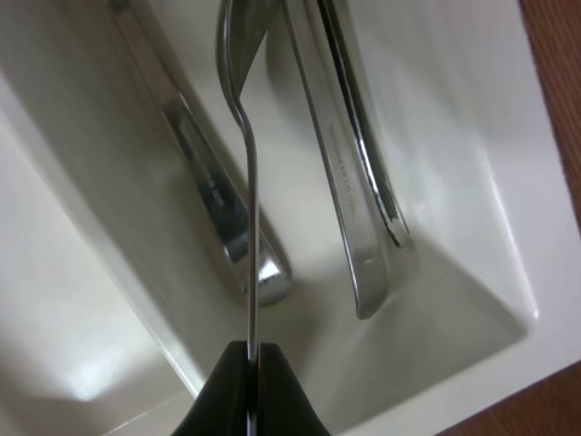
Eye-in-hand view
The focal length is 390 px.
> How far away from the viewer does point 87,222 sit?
about 9.3 cm
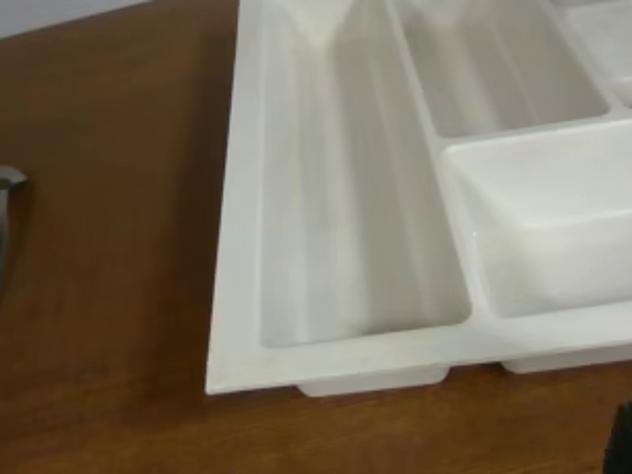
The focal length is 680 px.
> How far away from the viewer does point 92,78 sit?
about 48.6 cm
